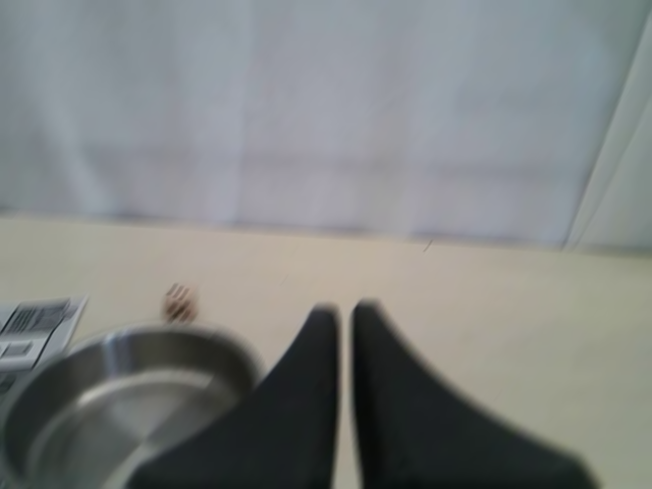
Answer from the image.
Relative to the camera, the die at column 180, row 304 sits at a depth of 496 mm.
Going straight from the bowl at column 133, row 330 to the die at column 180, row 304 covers 72 mm.
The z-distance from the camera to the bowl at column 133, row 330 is 427 mm.
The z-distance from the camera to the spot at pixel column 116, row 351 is 420 mm.
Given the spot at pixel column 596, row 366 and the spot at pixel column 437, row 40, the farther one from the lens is the spot at pixel column 437, row 40.
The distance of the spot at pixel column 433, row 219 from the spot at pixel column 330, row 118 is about 203 mm.
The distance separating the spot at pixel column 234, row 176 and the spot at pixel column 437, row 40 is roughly 311 mm.
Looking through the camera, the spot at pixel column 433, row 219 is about 703 mm away.
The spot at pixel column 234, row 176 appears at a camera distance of 687 mm.
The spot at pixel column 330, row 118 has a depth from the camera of 641 mm.
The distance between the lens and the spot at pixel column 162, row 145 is 670 mm.
